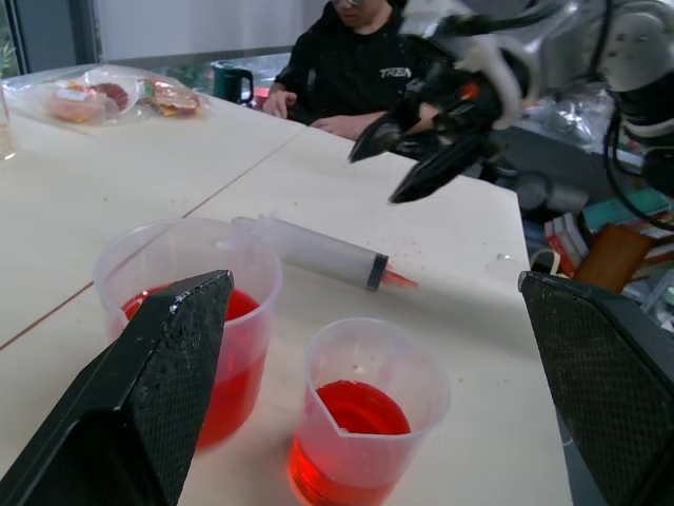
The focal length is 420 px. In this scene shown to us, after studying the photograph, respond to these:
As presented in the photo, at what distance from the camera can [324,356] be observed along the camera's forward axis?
249 mm

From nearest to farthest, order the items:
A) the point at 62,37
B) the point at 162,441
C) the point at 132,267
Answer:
the point at 162,441, the point at 132,267, the point at 62,37

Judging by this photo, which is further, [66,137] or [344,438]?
[66,137]

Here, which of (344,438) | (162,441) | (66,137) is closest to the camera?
(162,441)

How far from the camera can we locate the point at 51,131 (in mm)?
524

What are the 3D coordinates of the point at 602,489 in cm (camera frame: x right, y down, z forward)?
(4.4, 3.9, 6.9)

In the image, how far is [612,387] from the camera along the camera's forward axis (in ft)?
0.224

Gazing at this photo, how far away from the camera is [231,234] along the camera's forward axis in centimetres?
25.6

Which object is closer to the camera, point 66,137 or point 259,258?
point 259,258

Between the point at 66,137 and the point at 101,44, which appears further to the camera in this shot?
the point at 101,44

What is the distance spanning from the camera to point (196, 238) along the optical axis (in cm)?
25.8

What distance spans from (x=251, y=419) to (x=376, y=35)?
1060 millimetres

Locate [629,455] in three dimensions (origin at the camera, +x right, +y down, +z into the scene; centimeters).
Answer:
(4.6, 3.1, 6.5)

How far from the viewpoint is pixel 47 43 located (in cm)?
88.5

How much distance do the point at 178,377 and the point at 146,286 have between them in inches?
7.97

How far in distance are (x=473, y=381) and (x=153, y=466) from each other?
0.315 metres

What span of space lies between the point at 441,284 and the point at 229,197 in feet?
0.854

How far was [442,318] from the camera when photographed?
0.394 m

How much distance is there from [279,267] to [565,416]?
17.5 centimetres

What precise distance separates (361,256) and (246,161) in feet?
0.888

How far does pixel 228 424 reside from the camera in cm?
24.4

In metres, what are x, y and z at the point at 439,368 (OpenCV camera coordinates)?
(0.058, 0.063, 0.233)

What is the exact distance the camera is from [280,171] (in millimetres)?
579
